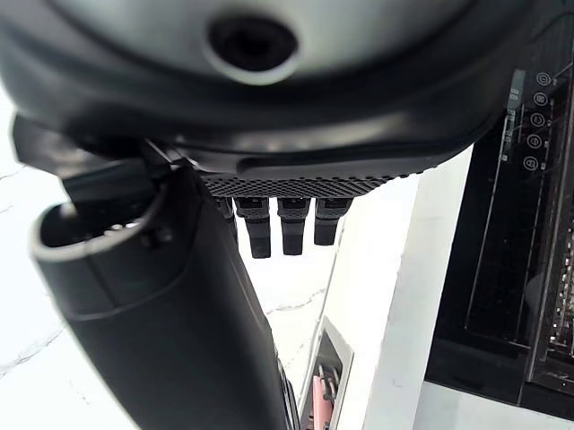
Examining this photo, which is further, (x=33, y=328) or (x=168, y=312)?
(x=33, y=328)

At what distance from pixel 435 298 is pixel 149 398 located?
0.220 metres

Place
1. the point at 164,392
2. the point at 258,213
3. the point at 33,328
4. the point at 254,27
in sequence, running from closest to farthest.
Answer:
the point at 254,27
the point at 164,392
the point at 258,213
the point at 33,328

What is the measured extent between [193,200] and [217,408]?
54 mm

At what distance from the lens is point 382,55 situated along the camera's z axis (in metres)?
0.046

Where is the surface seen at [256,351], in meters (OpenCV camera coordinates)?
(-0.009, 0.036, 0.077)

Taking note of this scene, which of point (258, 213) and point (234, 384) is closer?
point (234, 384)

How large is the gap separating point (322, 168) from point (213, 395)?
0.210 feet

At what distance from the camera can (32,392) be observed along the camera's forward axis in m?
0.491

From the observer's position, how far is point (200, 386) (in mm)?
67

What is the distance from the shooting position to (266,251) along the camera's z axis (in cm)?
17.2

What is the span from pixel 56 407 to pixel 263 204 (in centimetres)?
65.2

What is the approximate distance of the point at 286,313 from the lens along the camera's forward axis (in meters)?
0.631

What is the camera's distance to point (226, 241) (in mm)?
72

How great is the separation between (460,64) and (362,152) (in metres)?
0.023

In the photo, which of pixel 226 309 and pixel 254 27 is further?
pixel 226 309

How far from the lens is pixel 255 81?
49mm

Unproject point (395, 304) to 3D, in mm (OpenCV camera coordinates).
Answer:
(86, 63, 214)

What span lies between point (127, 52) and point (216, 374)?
7.1 centimetres

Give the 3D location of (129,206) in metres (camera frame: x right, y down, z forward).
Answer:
(-0.033, -0.004, 0.058)

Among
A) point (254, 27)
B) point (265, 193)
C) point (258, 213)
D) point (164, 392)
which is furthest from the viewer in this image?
point (258, 213)

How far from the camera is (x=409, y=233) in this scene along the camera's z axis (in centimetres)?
21.9

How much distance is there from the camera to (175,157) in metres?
0.061
